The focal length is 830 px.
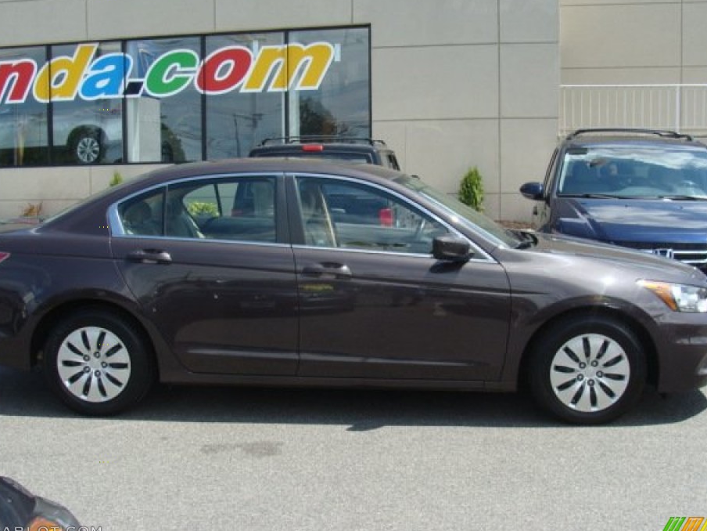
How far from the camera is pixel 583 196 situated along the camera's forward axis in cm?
805

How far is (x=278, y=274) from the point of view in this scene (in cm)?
516

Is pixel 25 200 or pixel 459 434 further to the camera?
pixel 25 200

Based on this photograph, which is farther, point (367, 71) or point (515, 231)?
point (367, 71)

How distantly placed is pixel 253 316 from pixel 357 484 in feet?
4.49

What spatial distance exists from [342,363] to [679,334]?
6.69 ft

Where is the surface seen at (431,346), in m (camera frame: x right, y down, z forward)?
(0.47, 0.49, 5.09)

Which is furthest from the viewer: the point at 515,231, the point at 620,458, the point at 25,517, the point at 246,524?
the point at 515,231

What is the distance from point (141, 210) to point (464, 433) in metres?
2.51

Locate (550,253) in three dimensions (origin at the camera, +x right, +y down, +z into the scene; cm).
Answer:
(123, -8, 522)

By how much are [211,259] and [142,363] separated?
796 mm

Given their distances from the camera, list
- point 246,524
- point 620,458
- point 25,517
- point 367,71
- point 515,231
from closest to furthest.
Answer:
point 25,517 → point 246,524 → point 620,458 → point 515,231 → point 367,71

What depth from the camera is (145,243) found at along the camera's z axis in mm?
5319

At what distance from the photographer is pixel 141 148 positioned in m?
17.1

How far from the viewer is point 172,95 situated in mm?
16689

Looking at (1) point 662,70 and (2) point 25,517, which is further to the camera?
(1) point 662,70

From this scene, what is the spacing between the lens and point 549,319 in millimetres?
5048

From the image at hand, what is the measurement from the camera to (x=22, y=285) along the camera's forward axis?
534cm

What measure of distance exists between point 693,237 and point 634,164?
186 centimetres

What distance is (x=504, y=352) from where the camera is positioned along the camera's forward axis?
200 inches

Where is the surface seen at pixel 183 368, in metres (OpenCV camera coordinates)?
(-1.08, 0.65, 5.29)

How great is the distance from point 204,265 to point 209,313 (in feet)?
0.99

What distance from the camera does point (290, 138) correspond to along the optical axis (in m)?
9.26
